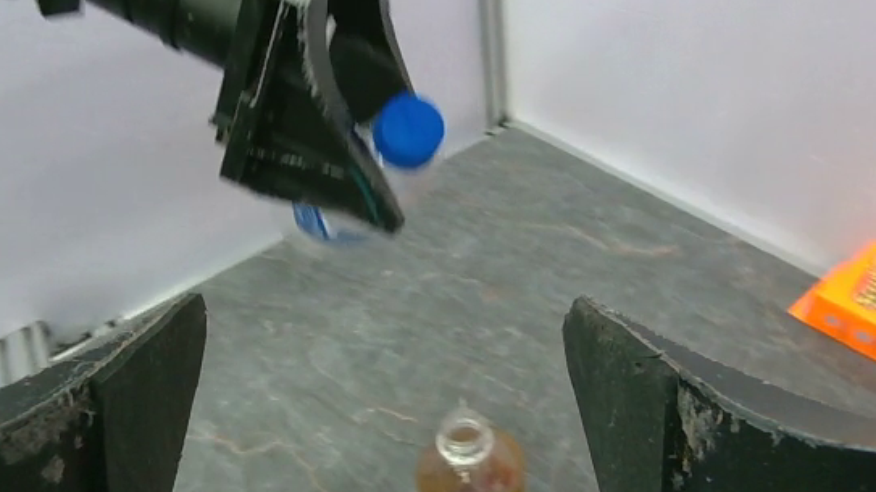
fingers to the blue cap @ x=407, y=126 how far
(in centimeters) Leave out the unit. 14.1
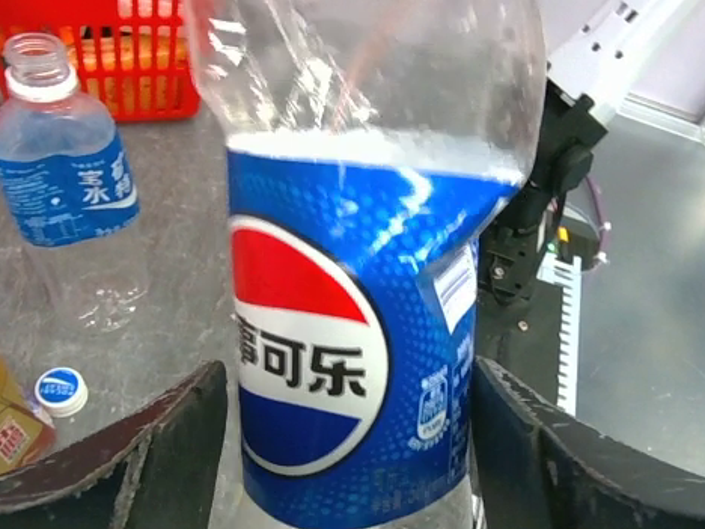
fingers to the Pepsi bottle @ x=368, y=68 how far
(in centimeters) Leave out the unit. 7.7
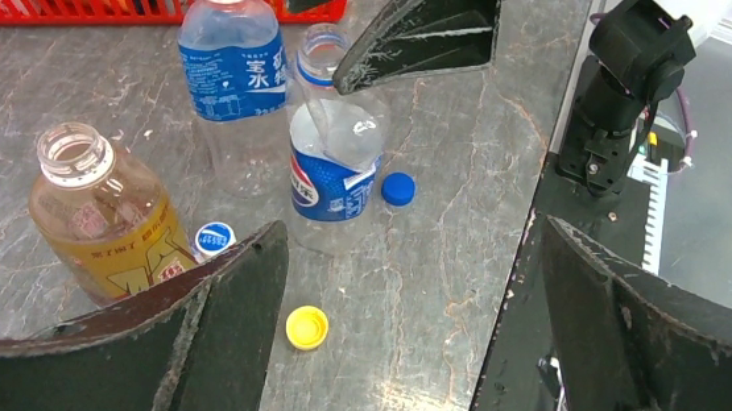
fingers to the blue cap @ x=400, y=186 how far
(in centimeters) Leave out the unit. 32.2
